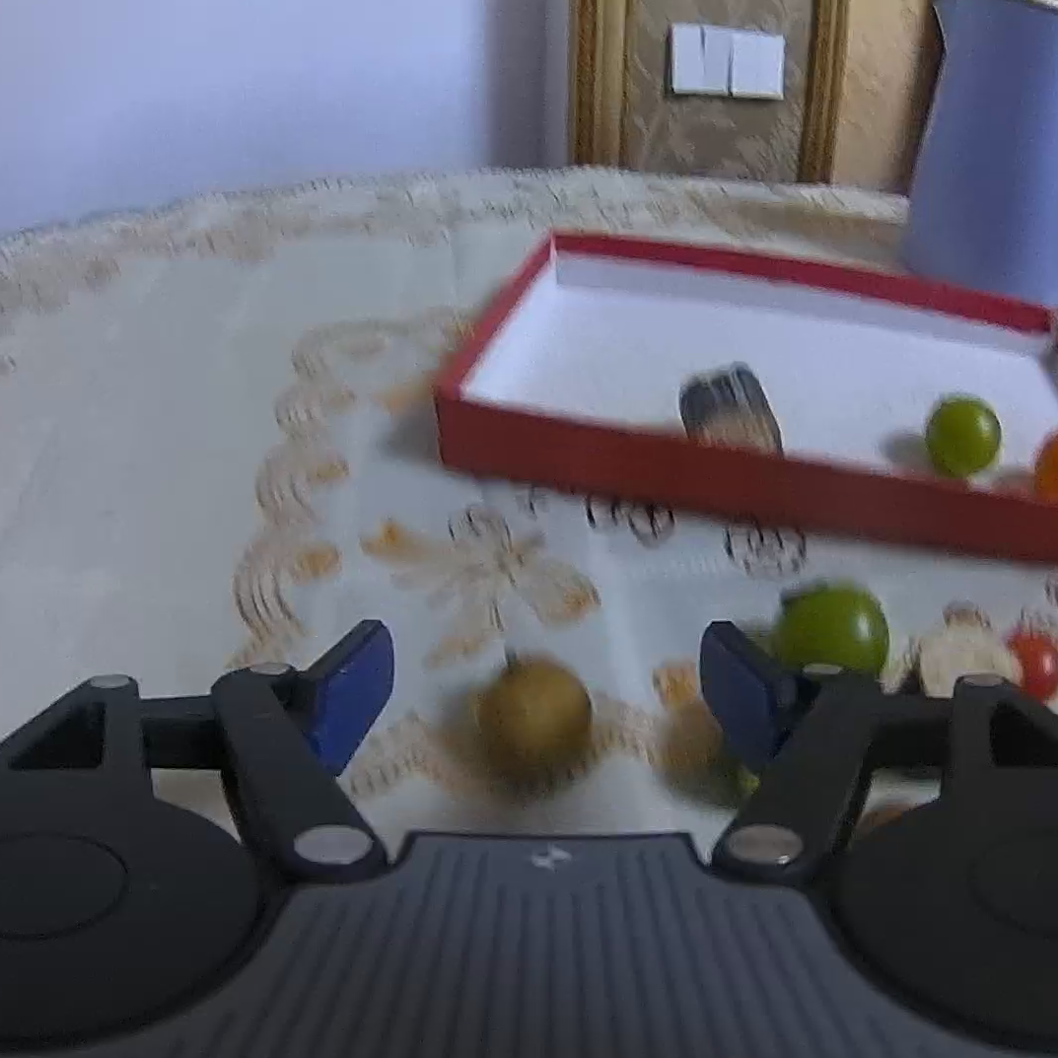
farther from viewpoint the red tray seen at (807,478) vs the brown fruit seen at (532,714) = red tray
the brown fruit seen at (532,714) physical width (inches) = 1
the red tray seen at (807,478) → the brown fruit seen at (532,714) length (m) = 0.13
